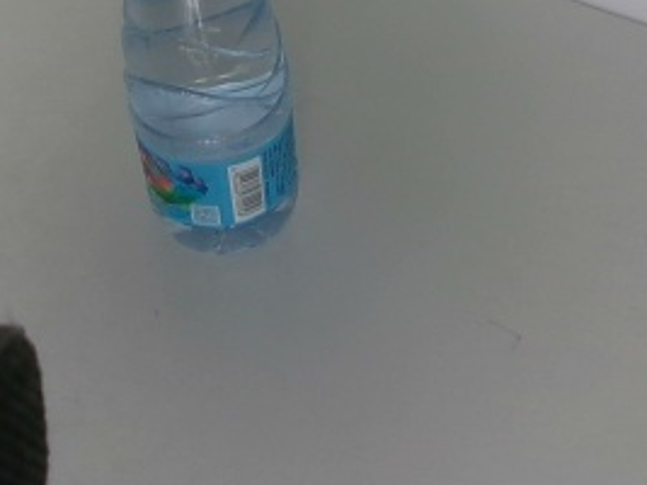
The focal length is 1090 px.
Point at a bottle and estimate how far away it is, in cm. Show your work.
Position in the image: (207, 73)
Edges: (127, 69), (281, 50)
Size in pixels = sqrt((281 - 127)^2 + (69 - 50)^2) = 155 px
True size: about 5.8 cm
Depth = focal length * true size / size in pixels = 1090 * 5.8 / 155 = 40.8 cm
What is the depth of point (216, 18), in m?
0.393
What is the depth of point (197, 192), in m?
0.436
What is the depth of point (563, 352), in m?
0.430
